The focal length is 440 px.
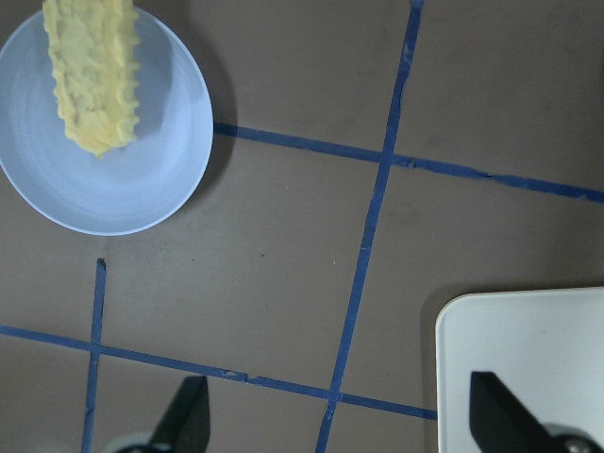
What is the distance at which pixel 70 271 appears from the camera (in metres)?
0.43

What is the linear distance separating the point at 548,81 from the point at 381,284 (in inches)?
8.78

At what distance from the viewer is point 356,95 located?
37.7 centimetres

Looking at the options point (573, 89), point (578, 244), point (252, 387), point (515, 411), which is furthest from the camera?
point (252, 387)

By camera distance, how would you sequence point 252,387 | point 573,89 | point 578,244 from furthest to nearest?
1. point 252,387
2. point 578,244
3. point 573,89

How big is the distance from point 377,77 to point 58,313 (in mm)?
380

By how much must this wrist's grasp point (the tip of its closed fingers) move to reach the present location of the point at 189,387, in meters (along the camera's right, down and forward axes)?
(-0.048, -0.007, -0.023)

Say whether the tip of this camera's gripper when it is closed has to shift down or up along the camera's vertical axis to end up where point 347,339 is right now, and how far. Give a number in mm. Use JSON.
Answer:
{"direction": "down", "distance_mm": 50}

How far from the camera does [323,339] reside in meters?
0.42

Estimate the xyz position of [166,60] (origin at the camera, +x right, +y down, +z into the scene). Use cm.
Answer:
(-11.9, -14.4, 38.1)

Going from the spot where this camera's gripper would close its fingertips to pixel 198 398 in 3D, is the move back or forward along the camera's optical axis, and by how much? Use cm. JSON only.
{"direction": "back", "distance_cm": 2.8}

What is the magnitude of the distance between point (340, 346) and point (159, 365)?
7.14 inches

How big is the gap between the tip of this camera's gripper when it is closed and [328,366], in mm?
278

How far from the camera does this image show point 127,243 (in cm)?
41.9

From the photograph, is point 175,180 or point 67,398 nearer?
point 175,180

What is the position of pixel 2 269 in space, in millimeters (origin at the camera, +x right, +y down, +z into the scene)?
(-299, 43, 433)

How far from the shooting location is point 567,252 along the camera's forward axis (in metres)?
0.39

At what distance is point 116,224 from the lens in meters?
0.40

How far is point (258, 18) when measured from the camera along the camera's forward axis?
372 millimetres

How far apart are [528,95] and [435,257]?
0.16 m

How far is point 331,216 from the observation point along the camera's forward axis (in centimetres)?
39.8

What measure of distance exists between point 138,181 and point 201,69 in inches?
4.60

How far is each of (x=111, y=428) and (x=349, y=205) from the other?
34.0 centimetres

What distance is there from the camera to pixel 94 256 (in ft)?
1.39

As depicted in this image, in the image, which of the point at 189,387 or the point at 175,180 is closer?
the point at 189,387

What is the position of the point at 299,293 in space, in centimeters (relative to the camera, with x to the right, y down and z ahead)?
(-0.4, 6.4, 41.4)

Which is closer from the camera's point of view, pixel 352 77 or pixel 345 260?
pixel 352 77
